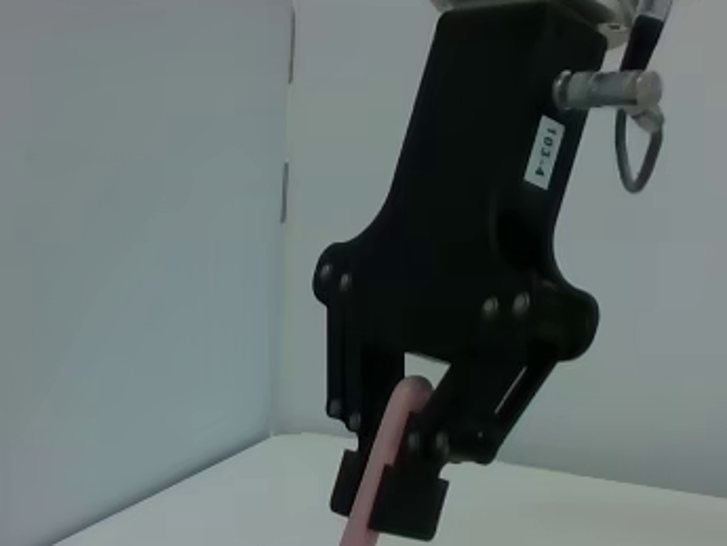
From the camera's viewpoint, the closer of the surface at column 534, row 418 and the surface at column 234, row 525 is the surface at column 234, row 525.
The estimated depth of the surface at column 222, row 376 from the camera is 90.7 cm.
The surface at column 114, row 464 appears at a camera distance of 76.6 cm.
In this image, the depth of the surface at column 548, row 412 is roughly 95.1 cm.
The range from the camera to the surface at column 43, row 515 is 69.5 cm.
Going straight from the surface at column 114, row 464 to the surface at column 222, row 376 covers 15.6 cm.
distance from the surface at column 548, row 412 to the surface at column 534, row 418 is roughly 1.2 cm
